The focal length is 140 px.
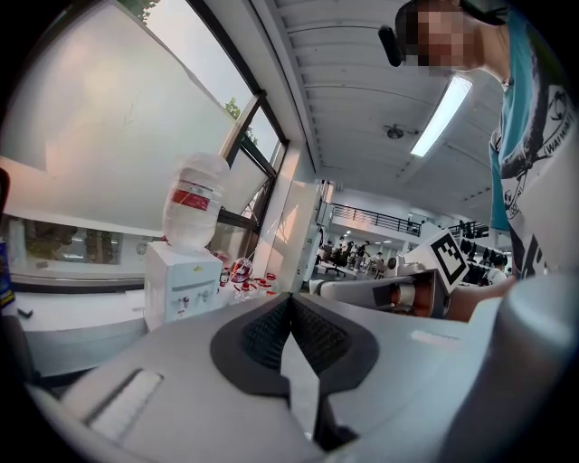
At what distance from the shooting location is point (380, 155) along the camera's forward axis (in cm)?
202.2

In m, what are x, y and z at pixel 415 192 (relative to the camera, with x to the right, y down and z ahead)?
(2.934, -0.887, 2.506)

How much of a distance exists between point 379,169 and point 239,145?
2.707 m

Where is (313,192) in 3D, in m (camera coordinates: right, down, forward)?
(0.300, -0.508, 1.795)

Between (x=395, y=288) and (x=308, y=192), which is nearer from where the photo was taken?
(x=395, y=288)

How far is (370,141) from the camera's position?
71.39 inches

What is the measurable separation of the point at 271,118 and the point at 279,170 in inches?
30.10

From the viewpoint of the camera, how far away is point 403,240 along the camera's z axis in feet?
14.899

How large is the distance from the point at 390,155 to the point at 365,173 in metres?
0.830

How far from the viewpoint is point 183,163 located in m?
0.446

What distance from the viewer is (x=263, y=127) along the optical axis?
1.574 meters

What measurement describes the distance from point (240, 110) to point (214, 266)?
1.490 m

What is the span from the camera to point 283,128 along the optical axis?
5.912 feet

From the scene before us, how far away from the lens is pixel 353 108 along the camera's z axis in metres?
1.349

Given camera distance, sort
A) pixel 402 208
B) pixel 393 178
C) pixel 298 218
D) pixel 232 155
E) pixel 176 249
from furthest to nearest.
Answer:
1. pixel 402 208
2. pixel 393 178
3. pixel 298 218
4. pixel 232 155
5. pixel 176 249

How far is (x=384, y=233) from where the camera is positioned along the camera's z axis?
15.635 ft

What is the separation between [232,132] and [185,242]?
1.181 m

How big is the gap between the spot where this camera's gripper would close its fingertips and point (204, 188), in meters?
0.585

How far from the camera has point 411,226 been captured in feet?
14.927

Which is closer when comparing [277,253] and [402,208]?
[277,253]

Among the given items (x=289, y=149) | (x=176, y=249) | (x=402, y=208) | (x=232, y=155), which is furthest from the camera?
(x=402, y=208)

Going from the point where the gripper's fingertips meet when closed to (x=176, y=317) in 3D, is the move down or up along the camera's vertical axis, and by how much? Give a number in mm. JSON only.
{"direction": "down", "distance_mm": 338}

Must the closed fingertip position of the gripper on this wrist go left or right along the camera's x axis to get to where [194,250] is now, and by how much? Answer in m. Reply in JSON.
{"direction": "left", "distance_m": 0.444}

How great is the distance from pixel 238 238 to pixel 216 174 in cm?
149.9

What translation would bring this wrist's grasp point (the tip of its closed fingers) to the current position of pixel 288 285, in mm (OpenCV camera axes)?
(-49, 677, 1602)

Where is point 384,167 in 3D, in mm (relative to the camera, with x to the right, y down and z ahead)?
(1890, -1254, 2307)
